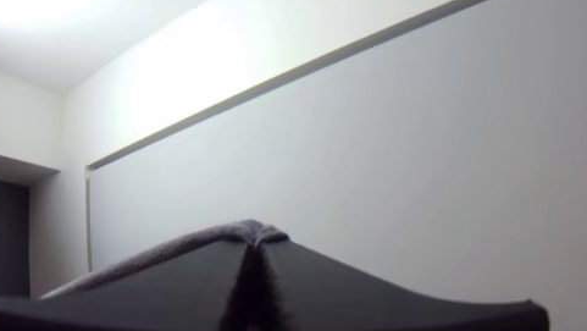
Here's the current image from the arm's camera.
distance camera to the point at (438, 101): 0.869 metres
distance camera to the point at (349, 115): 0.975 metres
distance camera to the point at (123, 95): 1.423 metres
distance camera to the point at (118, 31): 1.378 metres
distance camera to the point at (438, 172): 0.850 metres
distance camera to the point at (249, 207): 1.078 metres
